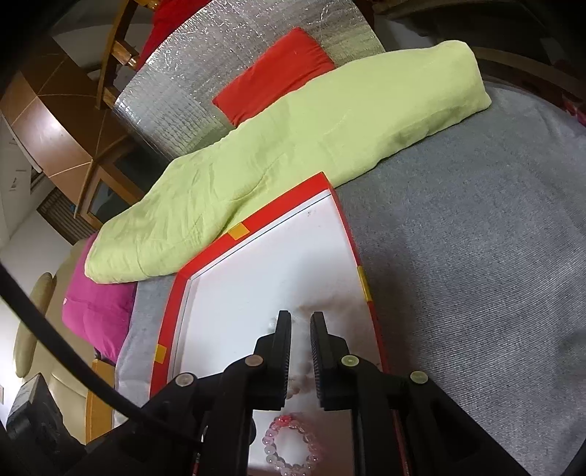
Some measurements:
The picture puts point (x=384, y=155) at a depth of 219 mm.
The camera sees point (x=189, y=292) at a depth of 312 mm.
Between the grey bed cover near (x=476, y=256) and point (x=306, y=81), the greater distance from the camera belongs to point (x=306, y=81).
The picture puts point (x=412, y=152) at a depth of 209 mm.
